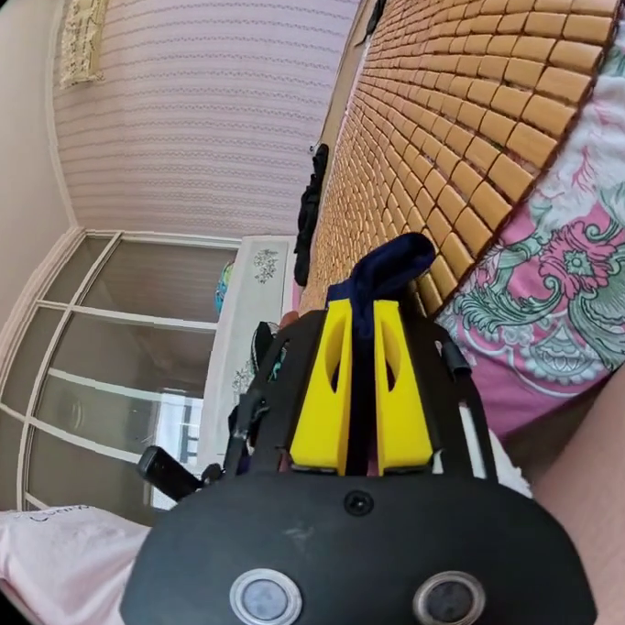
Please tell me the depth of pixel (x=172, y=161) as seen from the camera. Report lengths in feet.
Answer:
5.9
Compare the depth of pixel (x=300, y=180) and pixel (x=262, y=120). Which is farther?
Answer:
pixel (x=300, y=180)
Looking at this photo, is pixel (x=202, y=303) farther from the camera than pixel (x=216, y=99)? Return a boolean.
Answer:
True
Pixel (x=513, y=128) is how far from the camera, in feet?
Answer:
0.4
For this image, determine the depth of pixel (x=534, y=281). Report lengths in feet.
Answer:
0.4
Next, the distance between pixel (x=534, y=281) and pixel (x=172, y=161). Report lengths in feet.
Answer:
8.1
